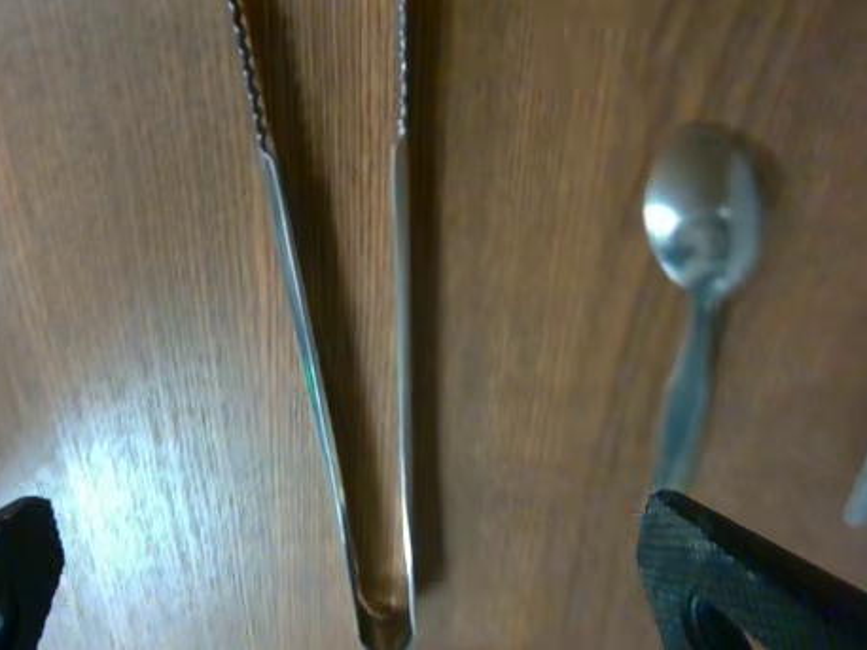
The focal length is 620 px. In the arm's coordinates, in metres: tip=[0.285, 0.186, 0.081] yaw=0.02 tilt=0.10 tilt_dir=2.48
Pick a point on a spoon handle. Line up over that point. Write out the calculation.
Spoon handle: pixel (690, 385)
Spot straight below the gripper: (375, 302)
Offset right in the picture ≈ 0.096 m
Offset up in the picture ≈ -0.023 m
Picture right, in the arm's axes = (cos(yaw), sin(yaw)) = (cos(0.02), sin(0.02)) = (1.000, 0.020)
Picture up, in the arm's axes = (-sin(yaw), cos(yaw)) = (-0.020, 1.000)
Move = offset right × picture right + offset up × picture up = 0.096 × (1.000, 0.020) + (-0.023) × (-0.020, 1.000) = (0.096, -0.021) m
New position = tip + move = (0.285, 0.186) + (0.096, -0.021) = (0.381, 0.165) m
Distance to move = √(0.096² + (-0.021)²) = 0.098 m
Lined up before moving (within 0.02 m)? 0.098 ≥ 0.02, so no
